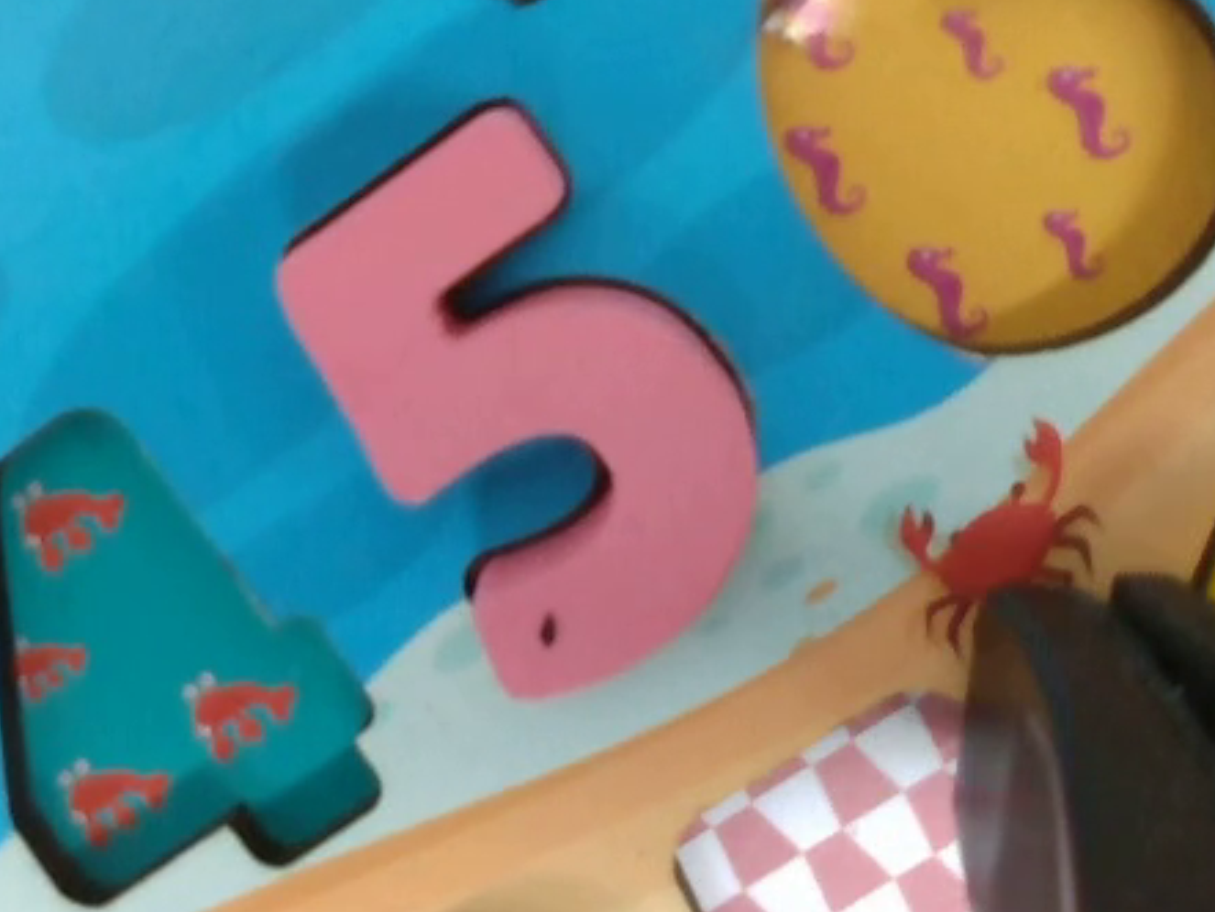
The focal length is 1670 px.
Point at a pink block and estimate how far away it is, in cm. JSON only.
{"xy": [603, 366], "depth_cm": 10.5}
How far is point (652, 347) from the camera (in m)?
0.10
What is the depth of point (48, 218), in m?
0.12
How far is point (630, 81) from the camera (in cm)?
10.9
